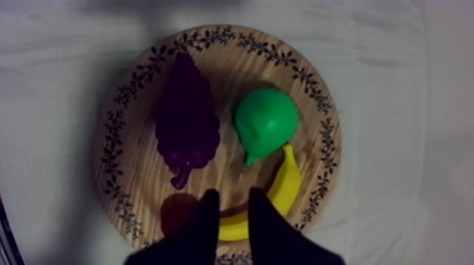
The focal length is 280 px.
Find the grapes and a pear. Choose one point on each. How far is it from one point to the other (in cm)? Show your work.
Grapes: at (187, 120), depth ≈ 24.8 cm
Pear: at (264, 121), depth ≈ 26.2 cm
Difference across the image ≈ 7.1 cm
Depth difference = 26.2 - 24.8 = 1.4 cm
Total distance = √(difference across the image² + depth difference²) = √(7.1² + 1.4²) = 7.2 cm
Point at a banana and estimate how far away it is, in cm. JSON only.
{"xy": [282, 187], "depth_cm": 31.4}
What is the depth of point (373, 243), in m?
0.412
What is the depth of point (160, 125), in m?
0.252
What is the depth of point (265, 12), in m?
0.302
